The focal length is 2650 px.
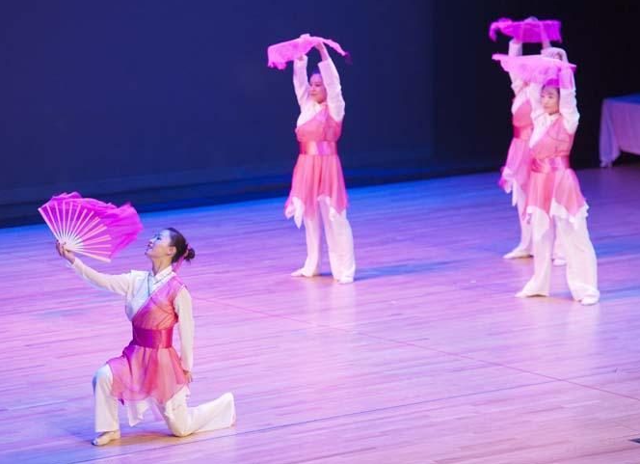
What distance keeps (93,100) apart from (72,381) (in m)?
10.9

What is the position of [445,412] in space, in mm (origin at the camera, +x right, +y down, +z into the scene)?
(465, 667, 9820)

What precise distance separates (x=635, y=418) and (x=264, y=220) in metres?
10.2

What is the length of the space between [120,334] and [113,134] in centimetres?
944

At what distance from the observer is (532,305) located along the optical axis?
13429 mm

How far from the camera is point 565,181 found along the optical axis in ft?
44.1

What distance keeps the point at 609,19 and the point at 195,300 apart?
1123 centimetres

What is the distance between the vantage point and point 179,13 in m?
22.0

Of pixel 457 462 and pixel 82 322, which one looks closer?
pixel 457 462

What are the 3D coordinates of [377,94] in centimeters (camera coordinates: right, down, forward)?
(52, -126, 2417)

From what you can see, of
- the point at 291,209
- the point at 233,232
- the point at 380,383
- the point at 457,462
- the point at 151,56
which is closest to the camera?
the point at 457,462

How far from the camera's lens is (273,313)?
13.4 metres

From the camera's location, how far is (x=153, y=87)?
22141 millimetres

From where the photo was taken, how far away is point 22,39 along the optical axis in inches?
827

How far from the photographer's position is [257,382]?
10.8 metres

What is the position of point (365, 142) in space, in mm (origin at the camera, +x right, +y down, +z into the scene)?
(418, -819, 24250)

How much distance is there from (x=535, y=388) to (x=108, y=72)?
11789 mm

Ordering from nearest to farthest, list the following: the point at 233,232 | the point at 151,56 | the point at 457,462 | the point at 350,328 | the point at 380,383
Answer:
1. the point at 457,462
2. the point at 380,383
3. the point at 350,328
4. the point at 233,232
5. the point at 151,56

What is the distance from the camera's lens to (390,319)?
1292 centimetres

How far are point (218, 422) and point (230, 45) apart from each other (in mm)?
13279

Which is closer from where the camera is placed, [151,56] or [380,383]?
[380,383]

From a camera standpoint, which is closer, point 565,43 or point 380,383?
point 380,383

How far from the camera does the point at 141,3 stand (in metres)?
21.8
